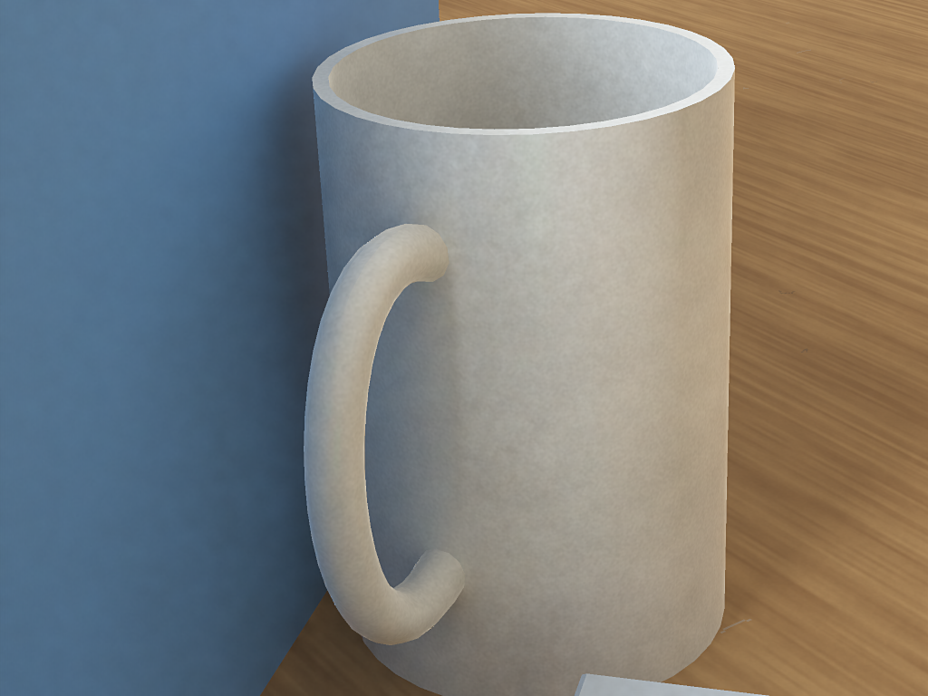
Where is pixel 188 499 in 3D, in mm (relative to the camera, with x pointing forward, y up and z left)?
(317, -26, 48)

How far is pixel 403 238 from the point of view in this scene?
304 millimetres

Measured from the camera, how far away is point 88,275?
275 millimetres

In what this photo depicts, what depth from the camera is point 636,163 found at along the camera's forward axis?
1.011 ft

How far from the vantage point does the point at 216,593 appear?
333mm

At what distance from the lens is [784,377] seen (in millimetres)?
474

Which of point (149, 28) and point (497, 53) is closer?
point (149, 28)

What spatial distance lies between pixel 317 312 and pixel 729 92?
9.8cm

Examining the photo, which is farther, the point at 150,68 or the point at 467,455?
the point at 467,455

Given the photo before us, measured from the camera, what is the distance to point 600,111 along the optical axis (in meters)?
0.37

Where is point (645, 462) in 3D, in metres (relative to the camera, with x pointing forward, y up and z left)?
(0.333, -0.021, -0.033)

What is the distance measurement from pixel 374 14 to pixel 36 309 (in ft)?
0.50

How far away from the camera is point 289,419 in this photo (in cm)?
36.1

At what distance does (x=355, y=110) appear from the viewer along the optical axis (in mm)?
317

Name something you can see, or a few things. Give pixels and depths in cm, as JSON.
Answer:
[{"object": "mug", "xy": [524, 349], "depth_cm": 31.8}]

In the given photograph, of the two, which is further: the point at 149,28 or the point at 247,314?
the point at 247,314

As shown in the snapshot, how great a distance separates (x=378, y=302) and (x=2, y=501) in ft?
0.23

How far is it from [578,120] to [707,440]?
0.244ft
